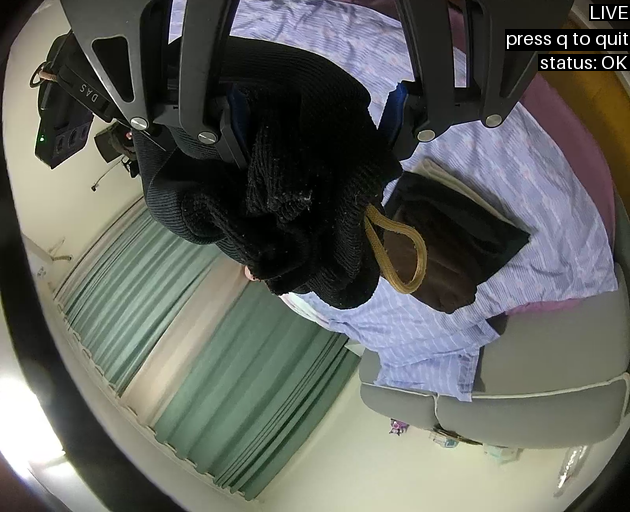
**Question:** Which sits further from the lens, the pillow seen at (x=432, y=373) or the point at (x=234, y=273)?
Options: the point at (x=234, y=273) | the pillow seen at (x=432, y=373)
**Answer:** the point at (x=234, y=273)

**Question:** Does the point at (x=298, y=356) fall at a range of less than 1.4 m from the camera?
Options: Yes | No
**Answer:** No

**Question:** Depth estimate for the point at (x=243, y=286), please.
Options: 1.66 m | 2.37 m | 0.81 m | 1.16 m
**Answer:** 2.37 m

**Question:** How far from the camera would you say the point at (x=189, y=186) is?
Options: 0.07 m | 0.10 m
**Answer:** 0.10 m

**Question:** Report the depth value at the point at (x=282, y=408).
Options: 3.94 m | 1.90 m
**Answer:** 1.90 m

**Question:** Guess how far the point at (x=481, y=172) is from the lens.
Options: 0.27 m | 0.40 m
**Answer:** 0.40 m

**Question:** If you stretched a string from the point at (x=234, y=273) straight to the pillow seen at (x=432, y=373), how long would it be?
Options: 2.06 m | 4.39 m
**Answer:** 2.06 m

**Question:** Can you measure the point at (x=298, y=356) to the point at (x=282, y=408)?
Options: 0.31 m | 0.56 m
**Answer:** 0.56 m

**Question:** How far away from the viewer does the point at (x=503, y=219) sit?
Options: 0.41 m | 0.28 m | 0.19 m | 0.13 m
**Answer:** 0.41 m

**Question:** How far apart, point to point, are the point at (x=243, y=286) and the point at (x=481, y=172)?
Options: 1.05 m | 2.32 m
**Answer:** 2.32 m

